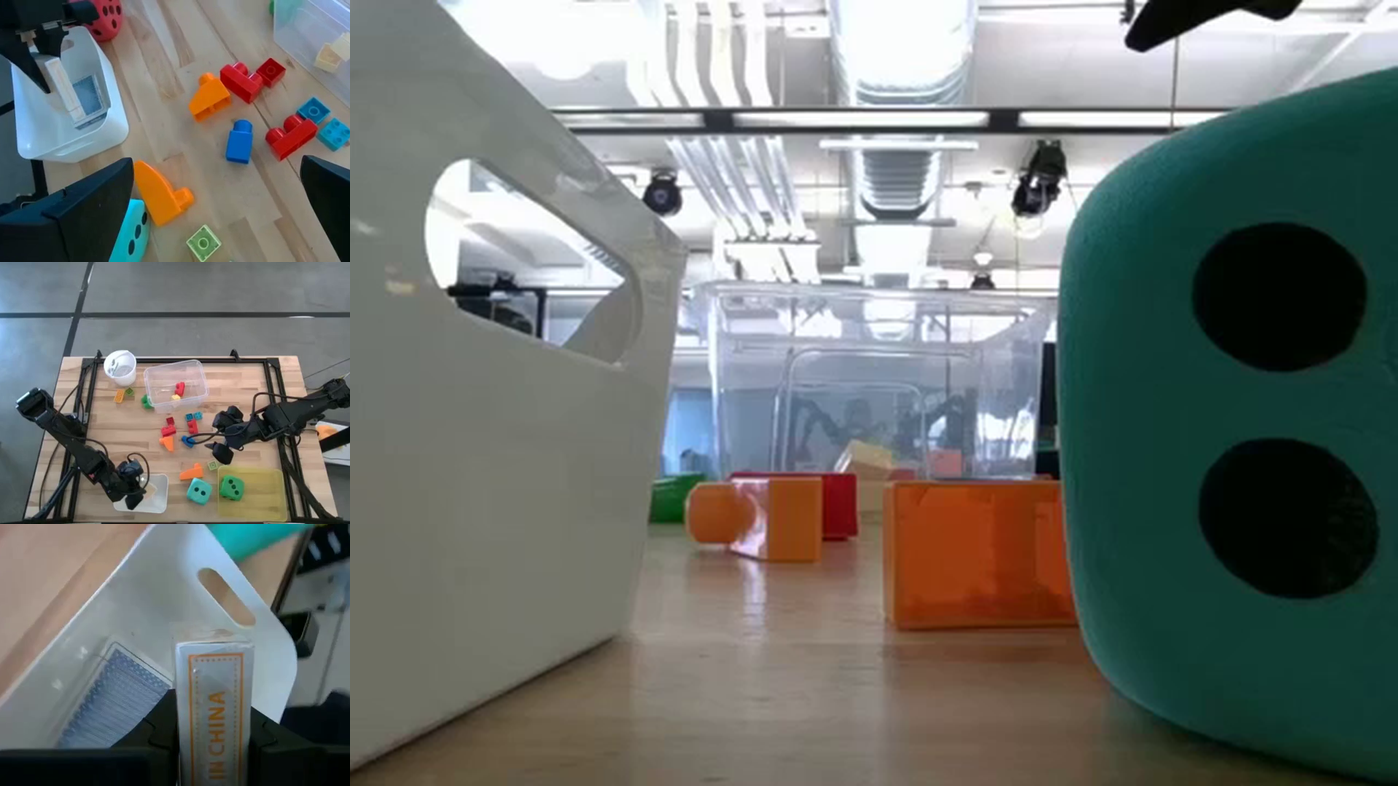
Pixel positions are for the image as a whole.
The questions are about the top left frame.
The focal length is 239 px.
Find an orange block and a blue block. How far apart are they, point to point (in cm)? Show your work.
Orange block: at (211, 95), depth ≈ 35.5 cm
Blue block: at (238, 140), depth ≈ 32.5 cm
Difference in the image plane ≈ 7.6 cm
Depth difference = 35.5 - 32.5 = 3.0 cm
Distance = √(difference in the image plane² + depth difference²) = √(7.6² + 3.0²) = 8.2 cm
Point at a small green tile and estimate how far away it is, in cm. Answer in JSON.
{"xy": [202, 241], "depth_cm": 30.5}
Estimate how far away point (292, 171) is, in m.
0.329
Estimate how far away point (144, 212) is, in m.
0.321
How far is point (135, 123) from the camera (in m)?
0.398
